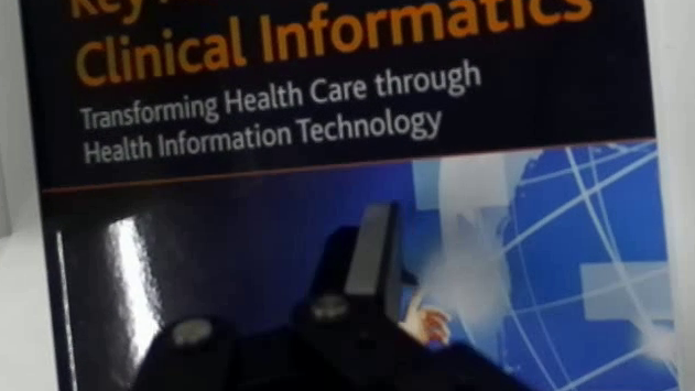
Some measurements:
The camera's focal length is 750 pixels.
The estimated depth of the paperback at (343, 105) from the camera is 17 cm.
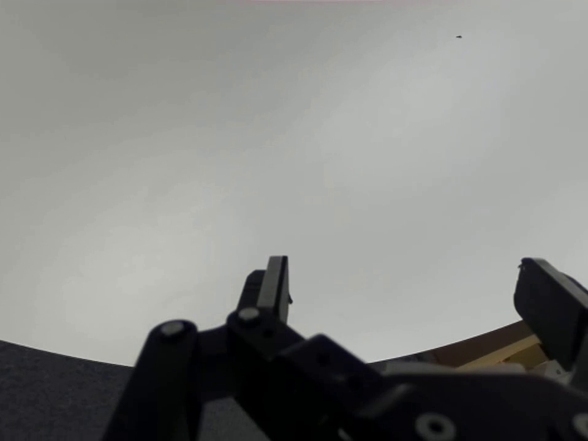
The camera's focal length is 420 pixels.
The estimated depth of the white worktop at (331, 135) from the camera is 34 cm.
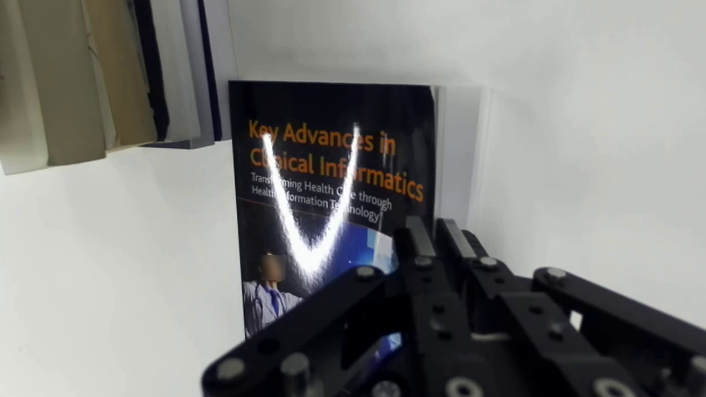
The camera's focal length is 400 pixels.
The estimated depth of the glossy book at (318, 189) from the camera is 23 cm.
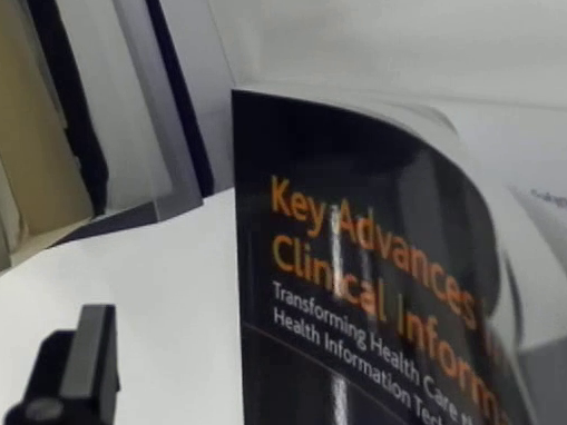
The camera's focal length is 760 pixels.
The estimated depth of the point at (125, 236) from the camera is 29 cm.
